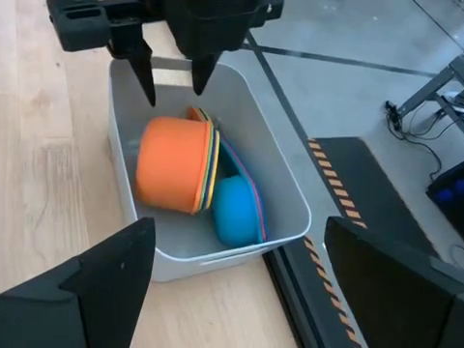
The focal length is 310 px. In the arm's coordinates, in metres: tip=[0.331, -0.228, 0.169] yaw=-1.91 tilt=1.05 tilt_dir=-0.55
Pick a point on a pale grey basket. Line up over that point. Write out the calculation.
Pale grey basket: pixel (131, 115)
Where the gripper would land: (142, 329)
Gap right in the picture: about -0.043 m
Gap up in the picture: about 0.196 m
Picture right, in the arm's axes = (cos(yaw), sin(yaw)) = (cos(-1.91), sin(-1.91)) = (-0.333, -0.943)
Picture up, in the arm's axes = (-sin(yaw), cos(yaw)) = (0.943, -0.333)
Move = gap right * picture right + gap up * picture up = -0.043 * (-0.333, -0.943) + 0.196 * (0.943, -0.333) = (0.199, -0.025) m
Goal = tip + move = (0.331, -0.228) + (0.199, -0.025) = (0.530, -0.253) m
Distance to move = sqrt(0.199^2 + (-0.025)^2) = 0.201 m
Lined up already (within 0.02 m)? 0.201 >= 0.02, so no
